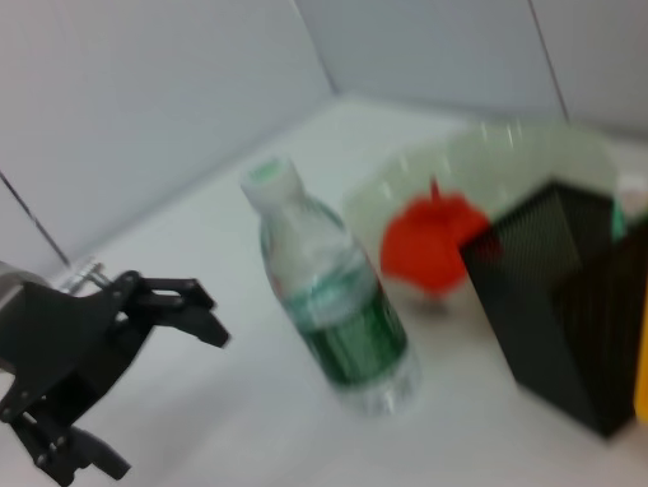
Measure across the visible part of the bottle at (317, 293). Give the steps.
True size: about 5.6 cm
Opposite edges: (287, 311), (370, 264)
Apparent size = sqrt((370 - 287)^2 + (311 - 264)^2) = 95 px
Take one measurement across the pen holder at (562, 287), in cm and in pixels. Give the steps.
True size: about 11.5 cm
Opposite edges: (537, 392), (572, 186)
Apparent size = sqrt((572 - 537)^2 + (392 - 186)^2) = 209 px
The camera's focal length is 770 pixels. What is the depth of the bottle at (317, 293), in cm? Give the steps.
Distance = focal length * true size / apparent size = 770 * 5.6 / 95 = 45.4 cm
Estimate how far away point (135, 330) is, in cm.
43.1
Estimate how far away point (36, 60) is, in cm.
84.9
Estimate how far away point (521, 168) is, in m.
0.623
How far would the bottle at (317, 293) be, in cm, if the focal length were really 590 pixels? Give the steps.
Distance = focal length * true size / apparent size = 590 * 5.6 / 95 = 34.8 cm
